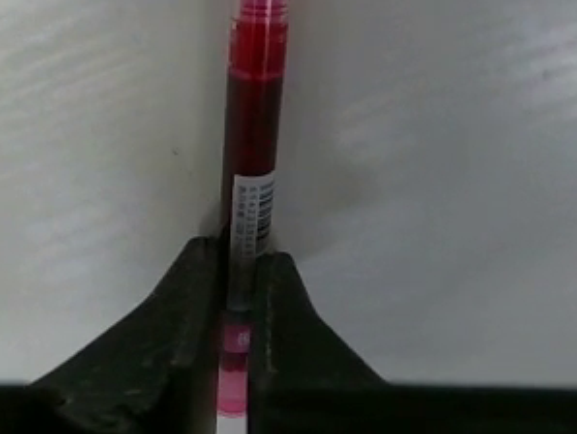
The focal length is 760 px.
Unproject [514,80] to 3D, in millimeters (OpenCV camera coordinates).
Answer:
(41, -25, 137)

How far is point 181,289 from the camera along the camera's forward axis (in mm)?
116

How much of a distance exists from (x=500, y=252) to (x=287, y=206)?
45 mm

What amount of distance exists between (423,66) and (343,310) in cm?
5.5

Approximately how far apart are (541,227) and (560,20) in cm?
4.3

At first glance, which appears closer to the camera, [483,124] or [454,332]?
[483,124]

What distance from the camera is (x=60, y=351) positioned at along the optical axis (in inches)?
6.38

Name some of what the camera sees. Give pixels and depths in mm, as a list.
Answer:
- thin red pen [262,55]: 125 mm

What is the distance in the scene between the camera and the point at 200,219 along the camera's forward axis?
0.15 meters

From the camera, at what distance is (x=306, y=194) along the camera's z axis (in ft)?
0.48

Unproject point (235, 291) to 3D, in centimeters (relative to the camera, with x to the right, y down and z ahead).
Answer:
(-1.0, 1.4, 14.5)

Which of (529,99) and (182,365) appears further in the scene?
(529,99)

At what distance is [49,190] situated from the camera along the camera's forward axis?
14.2 cm

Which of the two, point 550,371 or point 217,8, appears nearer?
point 217,8

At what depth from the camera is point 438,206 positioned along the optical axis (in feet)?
0.49

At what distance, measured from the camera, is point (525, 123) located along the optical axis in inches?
5.57

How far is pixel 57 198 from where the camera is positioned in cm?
14.3

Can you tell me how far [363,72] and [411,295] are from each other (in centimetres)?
5.1
